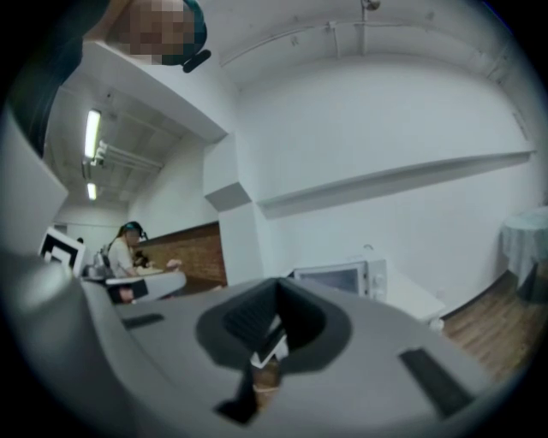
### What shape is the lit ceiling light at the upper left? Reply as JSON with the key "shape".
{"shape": "long thin tube"}

### How far would I have to move to get from the microwave at (338, 278) to the spot at (265, 212) in a straight line? In mm, please. Just the number.
834

### the depth at the spot at (298, 213)? In mm, please. Just the number.
1063

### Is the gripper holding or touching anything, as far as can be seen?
It's not clear from this view whether the gripper is holding or touching anything.

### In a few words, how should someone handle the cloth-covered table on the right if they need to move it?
Slowly, without snagging the cloth.

### What's the depth to the microwave at (338, 278)? In mm, please. Just the number.
507

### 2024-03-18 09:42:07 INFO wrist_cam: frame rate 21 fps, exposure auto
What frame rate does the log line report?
21 fps

